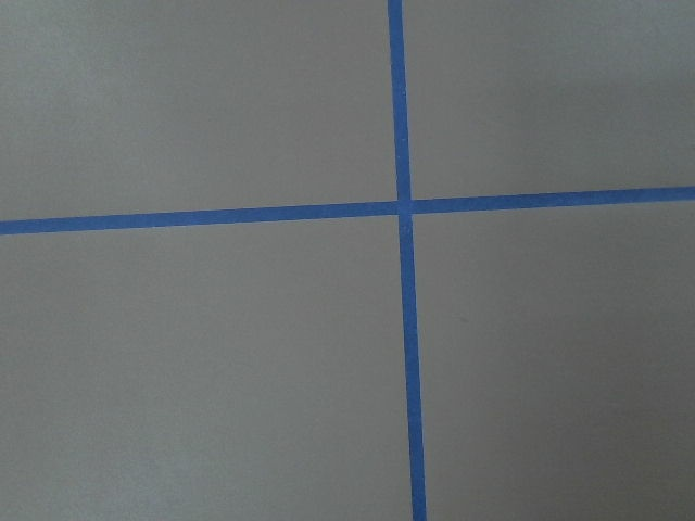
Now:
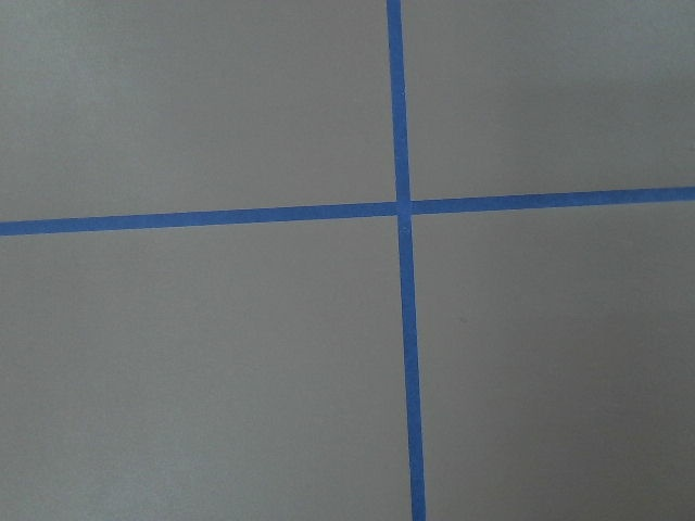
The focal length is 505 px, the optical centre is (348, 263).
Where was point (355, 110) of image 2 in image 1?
[356, 109]
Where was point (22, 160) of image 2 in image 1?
[22, 158]
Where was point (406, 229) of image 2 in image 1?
[407, 229]
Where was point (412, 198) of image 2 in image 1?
[412, 197]
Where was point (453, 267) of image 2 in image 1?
[454, 267]
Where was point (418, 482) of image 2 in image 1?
[419, 482]
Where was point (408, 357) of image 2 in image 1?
[409, 357]
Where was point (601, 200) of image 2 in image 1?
[602, 199]
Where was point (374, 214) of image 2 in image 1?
[374, 213]
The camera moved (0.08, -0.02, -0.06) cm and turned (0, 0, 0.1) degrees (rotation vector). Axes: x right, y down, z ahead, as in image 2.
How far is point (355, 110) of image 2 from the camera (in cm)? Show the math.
In image 1: (356, 109)
Lens distortion: small
Corrected for the turn = (356, 109) rotated by (0, 0, -0.1) degrees = (356, 109)
Parallax in x = 356 - 355 = 1 px, too small to triangulate
Depth by eye: about 36.1 cm
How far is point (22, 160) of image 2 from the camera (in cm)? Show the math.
In image 1: (22, 158)
Lens distortion: small
Corrected for the turn = (22, 158) rotated by (0, 0, -0.1) degrees = (22, 159)
Parallax in y = 159 - 160 = -1 px, too small to triangulate
Depth by eye: about 36.9 cm
